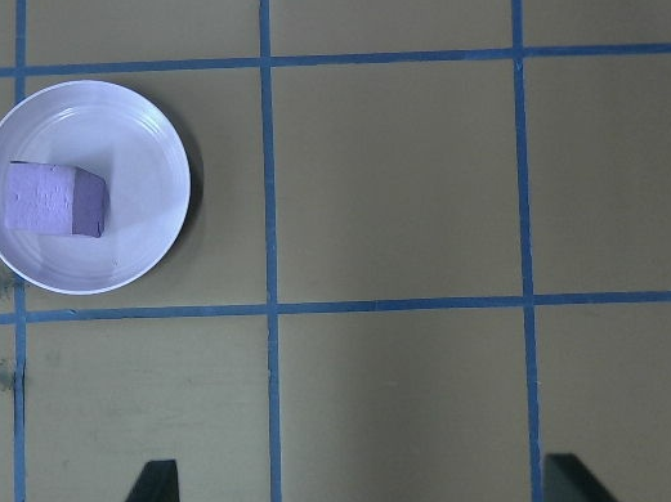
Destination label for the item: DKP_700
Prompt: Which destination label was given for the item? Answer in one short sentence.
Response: The destination label is DKP_700.

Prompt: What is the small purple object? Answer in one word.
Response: Block

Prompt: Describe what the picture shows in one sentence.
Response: A purple block sits on a pale round plate at the left of a tan surface marked with a grid of blue lines.

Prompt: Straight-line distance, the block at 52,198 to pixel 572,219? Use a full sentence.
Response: The distance separating the block at 52,198 and pixel 572,219 is roughly 47.0 centimeters.

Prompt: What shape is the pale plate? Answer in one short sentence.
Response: The plate is round.

